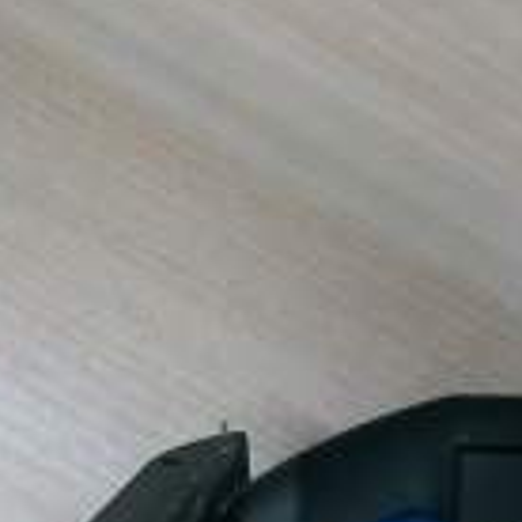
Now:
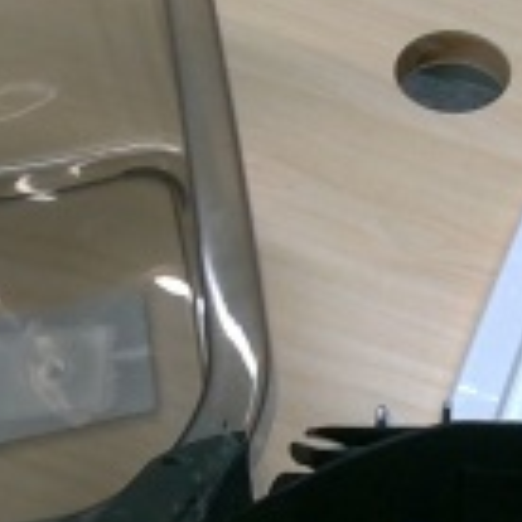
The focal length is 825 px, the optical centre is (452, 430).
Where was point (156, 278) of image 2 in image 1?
out of view
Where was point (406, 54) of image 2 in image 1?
out of view
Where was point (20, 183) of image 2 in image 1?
out of view
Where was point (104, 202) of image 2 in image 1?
out of view
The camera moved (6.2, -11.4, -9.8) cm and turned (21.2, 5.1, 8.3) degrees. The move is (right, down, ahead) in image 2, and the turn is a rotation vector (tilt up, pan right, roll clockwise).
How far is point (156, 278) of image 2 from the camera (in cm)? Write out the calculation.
Match in image 1: out of view, so can't triangulate
Depth by eye ≈ 30.1 cm
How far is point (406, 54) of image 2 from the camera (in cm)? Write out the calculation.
Match in image 1: out of view, so can't triangulate
Depth by eye ≈ 35.7 cm
